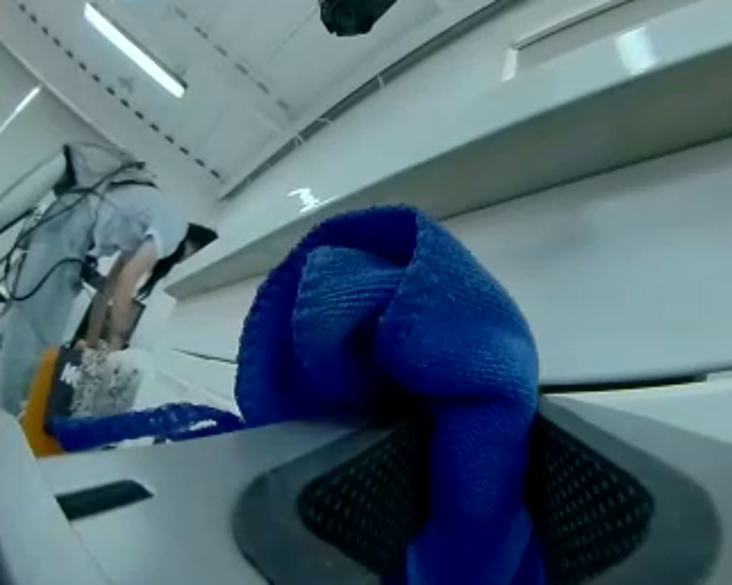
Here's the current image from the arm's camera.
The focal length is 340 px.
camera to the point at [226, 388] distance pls 32.2 cm.
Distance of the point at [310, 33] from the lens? 210.9 cm.
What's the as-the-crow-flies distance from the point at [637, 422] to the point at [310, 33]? 280.2 cm.
